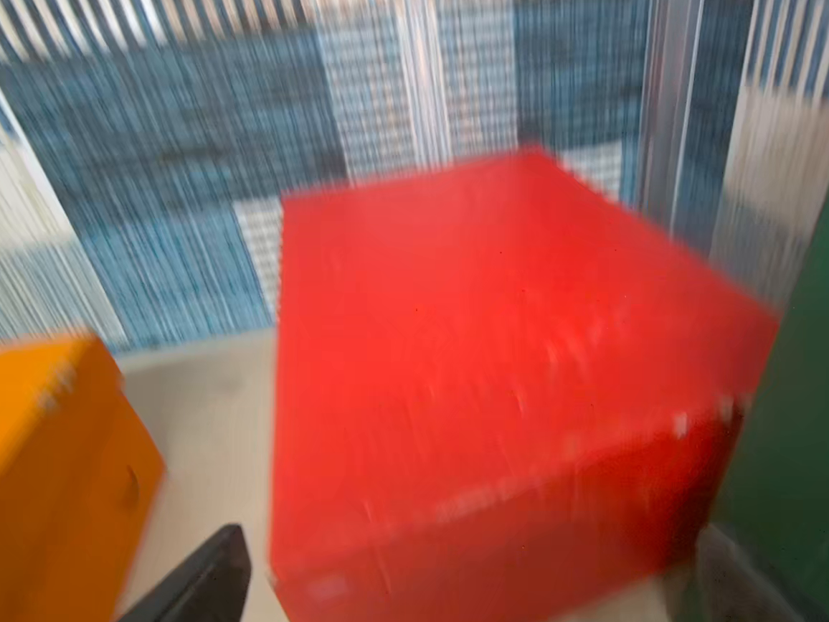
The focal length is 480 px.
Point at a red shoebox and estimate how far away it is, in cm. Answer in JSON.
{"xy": [517, 356], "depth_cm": 24.7}
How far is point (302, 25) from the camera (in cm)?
41.1
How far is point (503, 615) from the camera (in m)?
0.234
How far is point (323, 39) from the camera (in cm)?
41.8
